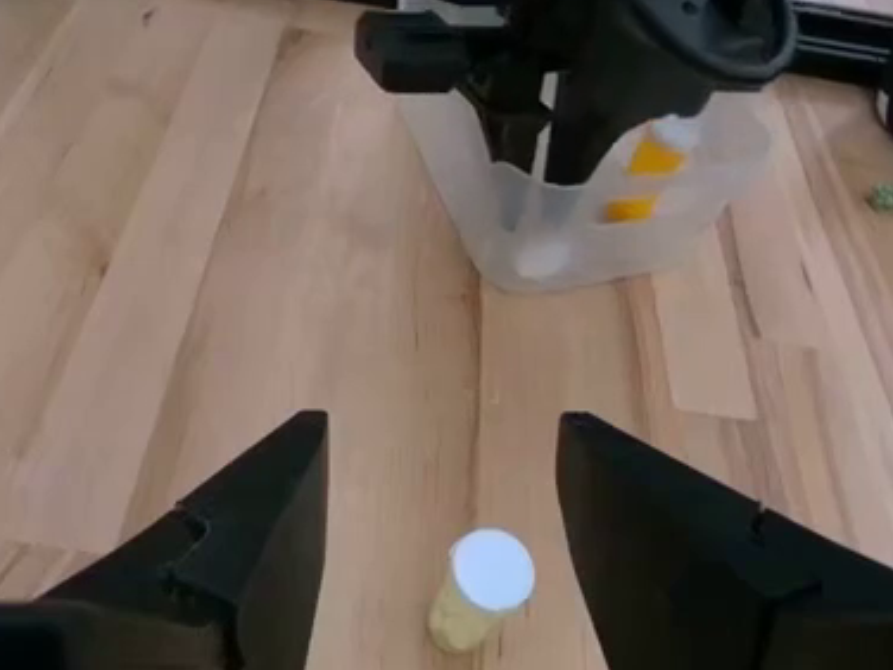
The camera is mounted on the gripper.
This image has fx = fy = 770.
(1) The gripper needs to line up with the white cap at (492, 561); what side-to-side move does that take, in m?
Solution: 0.025m right
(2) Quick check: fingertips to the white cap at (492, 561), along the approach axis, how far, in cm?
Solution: About 10.3cm
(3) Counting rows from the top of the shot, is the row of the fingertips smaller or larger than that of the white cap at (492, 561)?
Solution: Smaller
